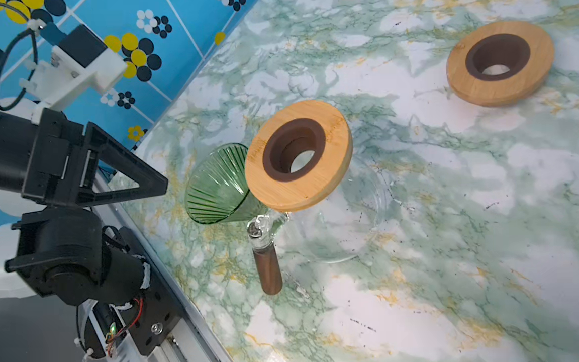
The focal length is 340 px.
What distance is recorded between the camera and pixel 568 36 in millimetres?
351

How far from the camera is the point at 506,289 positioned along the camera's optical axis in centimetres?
27.2

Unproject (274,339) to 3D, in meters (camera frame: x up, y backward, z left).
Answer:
(-0.160, -0.350, 0.014)

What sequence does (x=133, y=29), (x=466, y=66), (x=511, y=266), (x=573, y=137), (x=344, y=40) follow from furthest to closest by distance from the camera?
(x=133, y=29) > (x=344, y=40) > (x=466, y=66) > (x=573, y=137) > (x=511, y=266)

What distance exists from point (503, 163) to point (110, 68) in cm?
38.1

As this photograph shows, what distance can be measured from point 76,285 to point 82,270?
0.023 meters

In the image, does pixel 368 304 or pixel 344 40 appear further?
pixel 344 40

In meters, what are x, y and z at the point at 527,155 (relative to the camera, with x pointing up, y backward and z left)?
(0.023, -0.315, -0.233)

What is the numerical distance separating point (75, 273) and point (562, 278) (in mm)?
458

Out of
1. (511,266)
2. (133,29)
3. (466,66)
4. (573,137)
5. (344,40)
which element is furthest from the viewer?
(133,29)

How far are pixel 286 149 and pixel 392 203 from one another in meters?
0.134

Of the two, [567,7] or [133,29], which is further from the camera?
[133,29]

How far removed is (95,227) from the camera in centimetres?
39.6

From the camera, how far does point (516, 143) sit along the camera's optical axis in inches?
12.79

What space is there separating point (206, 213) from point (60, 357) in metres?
0.323

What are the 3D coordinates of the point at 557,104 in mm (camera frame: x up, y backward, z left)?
(71, -323, -268)

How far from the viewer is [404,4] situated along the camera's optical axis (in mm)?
491

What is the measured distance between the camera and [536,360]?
0.240 meters

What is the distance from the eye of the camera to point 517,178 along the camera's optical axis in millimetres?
309

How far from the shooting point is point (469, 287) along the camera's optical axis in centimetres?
28.6

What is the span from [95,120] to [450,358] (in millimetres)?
686

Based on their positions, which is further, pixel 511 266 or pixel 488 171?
pixel 488 171

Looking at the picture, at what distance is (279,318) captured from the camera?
35.8 centimetres
